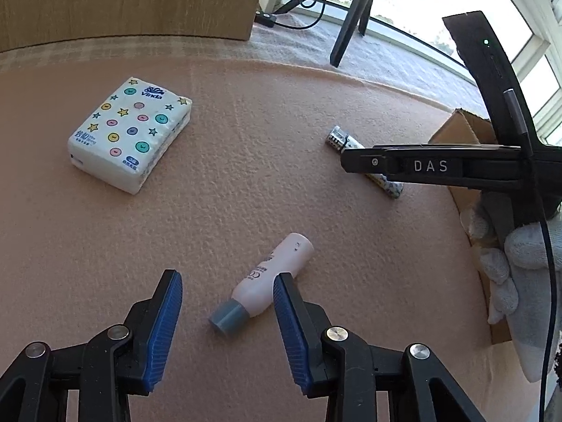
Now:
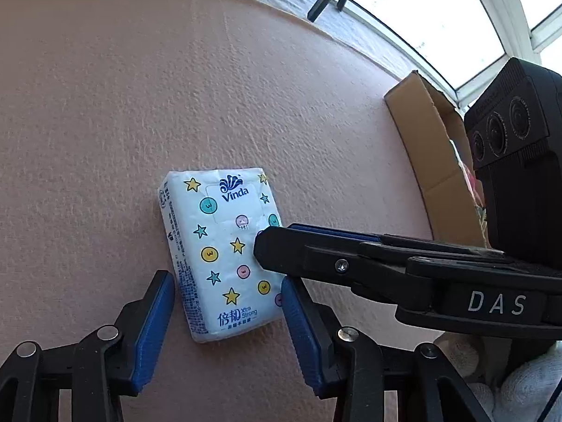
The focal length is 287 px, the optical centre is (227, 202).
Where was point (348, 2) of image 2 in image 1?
[371, 22]
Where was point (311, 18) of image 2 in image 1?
[335, 62]
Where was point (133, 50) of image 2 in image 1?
[128, 192]
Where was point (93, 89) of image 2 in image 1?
[91, 259]
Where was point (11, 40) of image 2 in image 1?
[0, 195]
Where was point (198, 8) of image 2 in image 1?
[199, 97]
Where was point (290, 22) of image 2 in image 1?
[311, 79]
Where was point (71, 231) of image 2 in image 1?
hidden
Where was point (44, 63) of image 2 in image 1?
[36, 228]
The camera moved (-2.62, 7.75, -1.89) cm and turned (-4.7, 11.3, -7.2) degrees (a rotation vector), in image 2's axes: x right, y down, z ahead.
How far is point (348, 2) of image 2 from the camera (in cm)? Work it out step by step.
Same point in image 1: (371, 22)
Lens distortion: too large to triangulate
Depth by eye ≈ 46.5 cm
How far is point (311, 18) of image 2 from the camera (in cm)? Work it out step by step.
Same point in image 1: (335, 62)
Lens distortion: too large to triangulate
Depth by eye ≈ 33.9 cm
